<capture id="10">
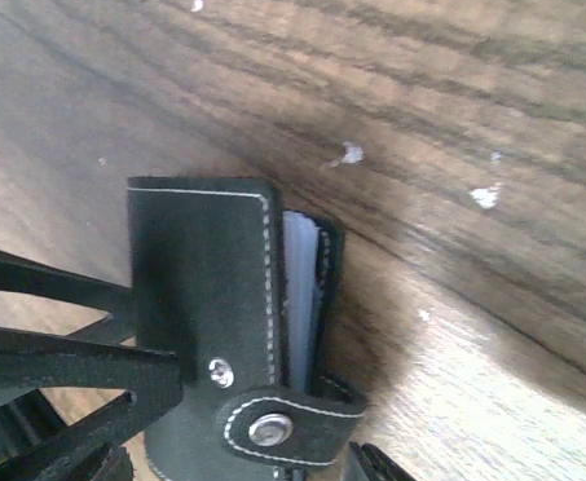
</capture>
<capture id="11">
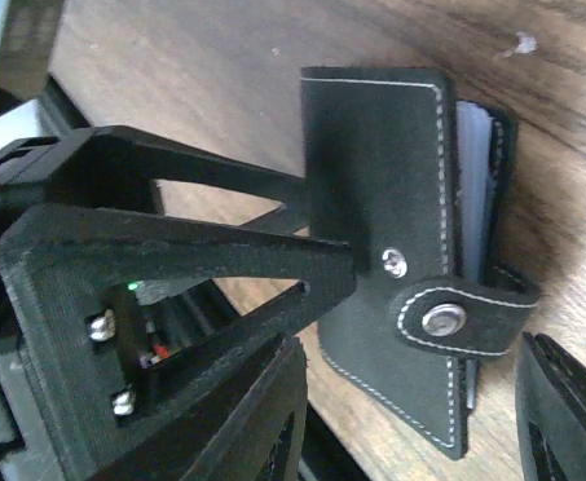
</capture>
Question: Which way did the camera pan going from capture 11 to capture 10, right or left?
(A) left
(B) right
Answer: B

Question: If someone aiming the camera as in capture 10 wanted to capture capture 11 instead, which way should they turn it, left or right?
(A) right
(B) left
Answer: B

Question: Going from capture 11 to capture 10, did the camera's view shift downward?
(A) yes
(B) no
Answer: B

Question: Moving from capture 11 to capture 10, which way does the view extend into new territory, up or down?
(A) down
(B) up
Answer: B

